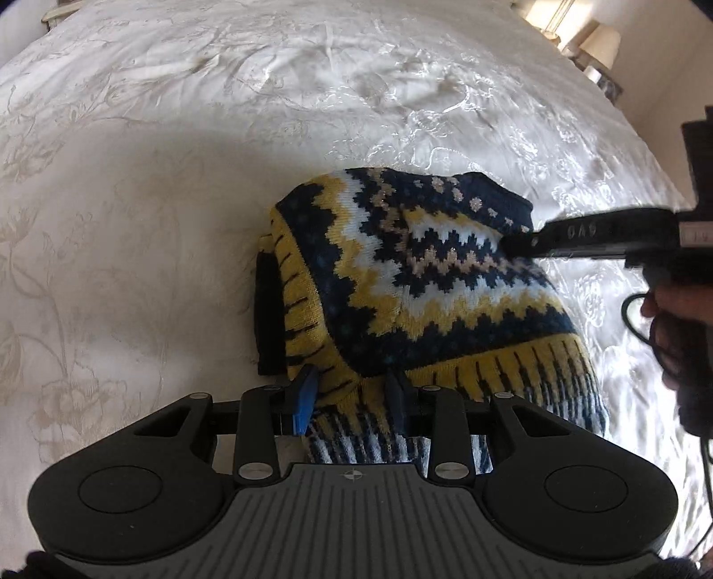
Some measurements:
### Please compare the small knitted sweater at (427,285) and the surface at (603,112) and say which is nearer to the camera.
the small knitted sweater at (427,285)

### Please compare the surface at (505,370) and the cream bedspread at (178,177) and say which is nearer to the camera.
the surface at (505,370)

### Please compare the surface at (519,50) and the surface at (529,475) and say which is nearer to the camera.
the surface at (529,475)

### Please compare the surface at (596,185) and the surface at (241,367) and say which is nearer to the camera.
the surface at (241,367)

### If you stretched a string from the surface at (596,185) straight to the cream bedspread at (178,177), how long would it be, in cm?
55.3 cm

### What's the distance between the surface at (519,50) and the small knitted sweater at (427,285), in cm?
97.4 cm

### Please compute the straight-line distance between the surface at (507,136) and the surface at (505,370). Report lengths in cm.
32.9 cm

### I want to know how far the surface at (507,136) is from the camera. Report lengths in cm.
35.2 cm

